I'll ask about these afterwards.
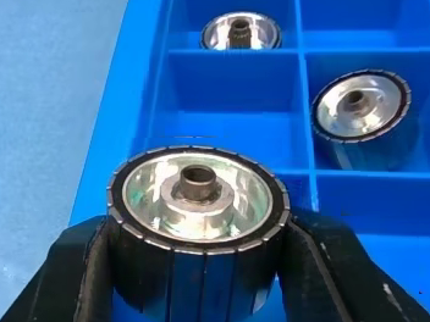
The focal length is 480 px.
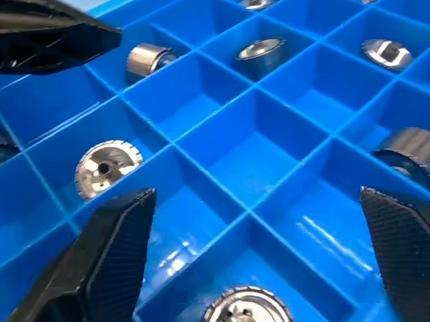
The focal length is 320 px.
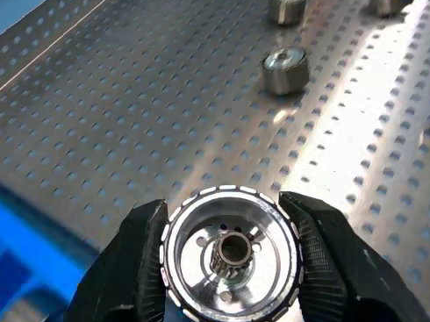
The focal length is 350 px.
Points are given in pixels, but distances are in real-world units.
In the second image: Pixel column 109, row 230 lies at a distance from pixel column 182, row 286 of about 7 cm.
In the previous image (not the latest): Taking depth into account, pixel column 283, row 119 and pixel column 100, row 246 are 13 cm apart.
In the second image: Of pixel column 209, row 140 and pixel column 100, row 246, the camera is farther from pixel column 209, row 140.
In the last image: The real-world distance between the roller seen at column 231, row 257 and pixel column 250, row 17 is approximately 30 cm.
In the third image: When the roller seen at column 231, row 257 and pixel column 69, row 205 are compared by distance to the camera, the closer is the roller seen at column 231, row 257.
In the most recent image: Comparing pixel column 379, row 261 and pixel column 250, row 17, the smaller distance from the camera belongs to pixel column 379, row 261.
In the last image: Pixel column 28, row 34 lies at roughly 33 cm from the camera.
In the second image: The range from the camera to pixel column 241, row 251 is 15 cm.
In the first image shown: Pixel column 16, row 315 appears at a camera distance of 7 cm.
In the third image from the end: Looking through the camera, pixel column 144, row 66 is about 15 cm away.
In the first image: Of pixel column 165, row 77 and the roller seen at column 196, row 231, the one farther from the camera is pixel column 165, row 77.
